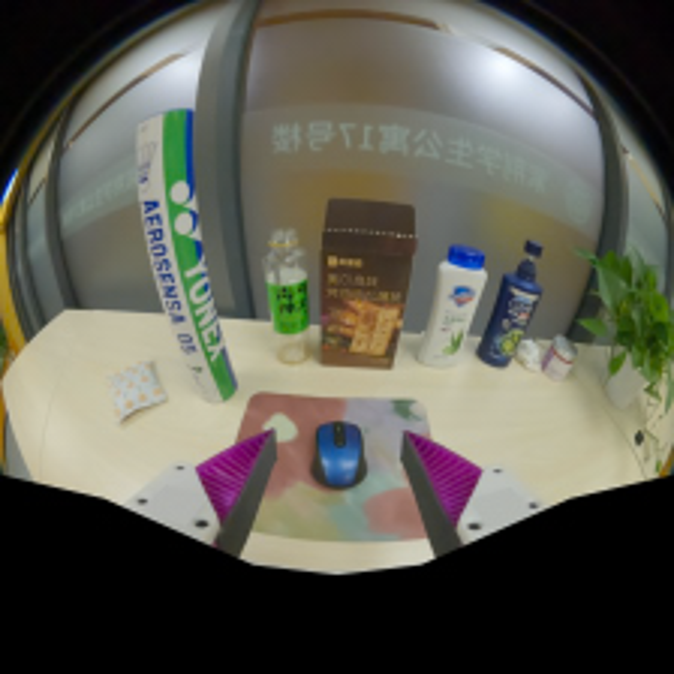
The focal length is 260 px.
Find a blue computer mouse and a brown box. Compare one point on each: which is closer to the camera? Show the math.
Blue computer mouse: pixel (341, 458), depth ≈ 25.9 cm
Brown box: pixel (368, 248), depth ≈ 30.8 cm
Compare the depths: 25.9 < 30.8
Closer to the camera: blue computer mouse
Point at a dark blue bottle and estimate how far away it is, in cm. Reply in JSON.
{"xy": [522, 293], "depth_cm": 33.6}
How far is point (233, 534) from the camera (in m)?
0.07
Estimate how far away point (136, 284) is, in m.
0.64
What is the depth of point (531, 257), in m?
0.31
